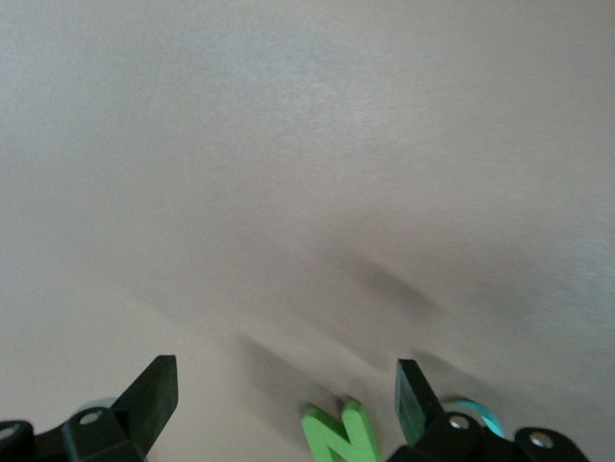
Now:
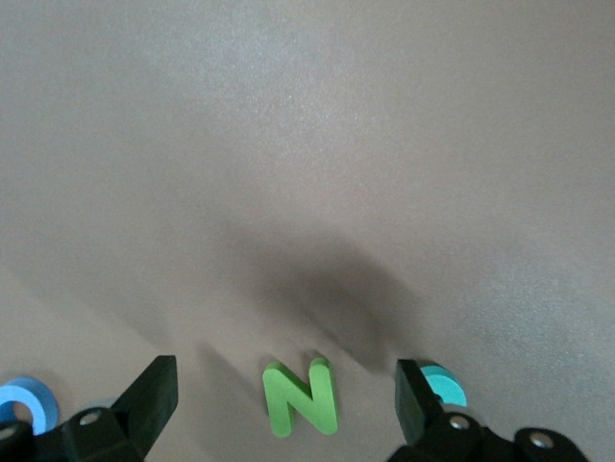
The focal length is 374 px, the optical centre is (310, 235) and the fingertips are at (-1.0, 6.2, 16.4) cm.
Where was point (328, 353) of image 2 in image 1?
[360, 396]
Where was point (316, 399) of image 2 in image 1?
[353, 442]
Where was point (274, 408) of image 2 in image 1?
[317, 453]
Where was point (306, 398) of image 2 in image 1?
[344, 442]
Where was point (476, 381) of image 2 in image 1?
[516, 416]
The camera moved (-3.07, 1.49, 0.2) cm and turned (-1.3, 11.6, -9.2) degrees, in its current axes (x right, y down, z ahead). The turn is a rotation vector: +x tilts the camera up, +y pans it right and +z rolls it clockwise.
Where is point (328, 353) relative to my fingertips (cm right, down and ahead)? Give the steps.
In image 1: (360, 396)
Lens distortion: small
Without the rotation = (360, 396) rotated by (1.3, -11.6, 9.2) degrees = (259, 386)
Shift in x = 259 - 328 = -69 px
Pixels from centre = 259 - 310 = -51 px
Depth = (focal length · move right - pixels from centre · move ahead) / shift = (374 · (-3.07) - (-51) · 0.2) / (-69) = (-1148.18 - (-10.2)) / (-69) = -1137.98 / (-69) = 16.5 cm
Right of the camera = (x - centre x) · depth / focal length = (328 - 310) · 16.5 / 374 = 0.8 cm
Down from the camera = (y - centre y) · depth / focal length = (353 - 235) · 16.5 / 374 = 5.2 cm
Offset = (right, down, depth) - fingertips = (0.8, 5.2, 16.5) - (-1.0, 6.2, 16.4) = (1.8, -1.0, 0.1) cm
Would closing now pinch that exact spot? yes
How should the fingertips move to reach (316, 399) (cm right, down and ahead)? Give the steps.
In image 1: (353, 442)
Lens distortion: small
Without the rotation = (353, 442) rotated by (1.3, -11.6, 9.2) degrees = (244, 430)
Shift in x = 244 - 316 = -72 px
Pixels from centre = 244 - 310 = -66 px
Depth = (focal length · move right - pixels from centre · move ahead) / shift = (374 · (-3.07) - (-66) · 0.2) / (-72) = (-1148.18 - (-13.2)) / (-72) = -1134.98 / (-72) = 15.8 cm
Right of the camera = (x - centre x) · depth / focal length = (316 - 310) · 15.8 / 374 = 0.3 cm
Down from the camera = (y - centre y) · depth / focal length = (399 - 235) · 15.8 / 374 = 6.9 cm
Offset = (right, down, depth) - fingertips = (0.3, 6.9, 15.8) - (-1.0, 6.2, 16.4) = (1.3, 0.7, -0.6) cm
Would closing now pinch that exact spot? yes
